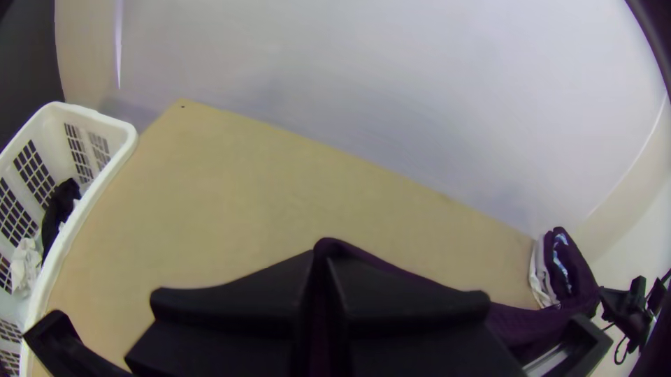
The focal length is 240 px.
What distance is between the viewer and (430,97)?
45.2 cm

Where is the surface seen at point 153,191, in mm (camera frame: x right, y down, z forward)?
(-221, -2, 269)

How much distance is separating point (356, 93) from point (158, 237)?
1.477 ft

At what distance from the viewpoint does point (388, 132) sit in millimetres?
533

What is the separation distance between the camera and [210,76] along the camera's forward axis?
0.49 metres

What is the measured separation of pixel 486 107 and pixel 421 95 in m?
0.17

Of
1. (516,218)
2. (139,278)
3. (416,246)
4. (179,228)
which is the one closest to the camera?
(139,278)

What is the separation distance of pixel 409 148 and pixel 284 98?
0.32 m

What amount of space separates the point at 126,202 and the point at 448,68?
606mm

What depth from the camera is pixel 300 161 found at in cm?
39.5

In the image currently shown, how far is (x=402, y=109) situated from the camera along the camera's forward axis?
0.49m

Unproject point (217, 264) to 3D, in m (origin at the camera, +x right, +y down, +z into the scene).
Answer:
(-0.113, 0.080, 0.247)

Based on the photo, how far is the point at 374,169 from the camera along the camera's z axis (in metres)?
0.45

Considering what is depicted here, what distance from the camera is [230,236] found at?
274mm

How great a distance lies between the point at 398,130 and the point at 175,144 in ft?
1.52

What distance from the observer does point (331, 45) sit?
41.5 cm

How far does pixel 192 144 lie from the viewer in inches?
13.48

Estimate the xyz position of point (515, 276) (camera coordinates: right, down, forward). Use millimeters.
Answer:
(465, 198, 401)

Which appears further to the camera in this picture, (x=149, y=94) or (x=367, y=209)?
(x=149, y=94)

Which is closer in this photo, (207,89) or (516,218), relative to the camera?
(207,89)

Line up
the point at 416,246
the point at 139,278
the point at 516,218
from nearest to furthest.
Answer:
the point at 139,278
the point at 416,246
the point at 516,218

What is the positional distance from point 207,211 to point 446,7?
1.766 ft

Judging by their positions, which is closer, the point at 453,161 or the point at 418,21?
the point at 418,21
